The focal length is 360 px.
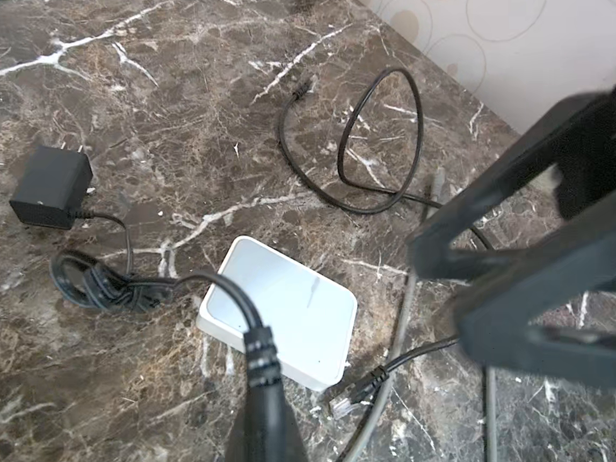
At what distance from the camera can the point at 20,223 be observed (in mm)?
230

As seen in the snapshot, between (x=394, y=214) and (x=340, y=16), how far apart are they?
1.148 feet

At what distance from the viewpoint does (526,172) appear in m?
0.14

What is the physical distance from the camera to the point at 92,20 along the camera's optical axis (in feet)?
1.17

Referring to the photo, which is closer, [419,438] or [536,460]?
[419,438]

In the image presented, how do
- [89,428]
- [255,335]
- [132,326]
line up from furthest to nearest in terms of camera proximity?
1. [132,326]
2. [89,428]
3. [255,335]

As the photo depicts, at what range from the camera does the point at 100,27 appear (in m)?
0.35

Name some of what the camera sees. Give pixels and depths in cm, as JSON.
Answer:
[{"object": "plug", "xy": [258, 352], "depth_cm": 6.8}, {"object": "adapter", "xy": [50, 187], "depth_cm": 22.4}]

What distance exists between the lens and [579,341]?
0.312 ft

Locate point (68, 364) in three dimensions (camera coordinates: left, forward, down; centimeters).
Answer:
(14.5, 20.4, 7.5)

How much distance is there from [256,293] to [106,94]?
0.23 m

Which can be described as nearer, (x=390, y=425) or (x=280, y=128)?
(x=390, y=425)

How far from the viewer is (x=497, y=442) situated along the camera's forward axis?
29.6cm

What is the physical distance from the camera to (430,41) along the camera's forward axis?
2.115 ft

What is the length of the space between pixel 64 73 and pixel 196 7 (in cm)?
20.1

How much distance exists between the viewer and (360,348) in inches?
11.39

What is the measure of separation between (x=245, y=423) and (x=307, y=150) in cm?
33.0

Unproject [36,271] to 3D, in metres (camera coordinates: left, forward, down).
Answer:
(0.181, 0.220, 0.025)
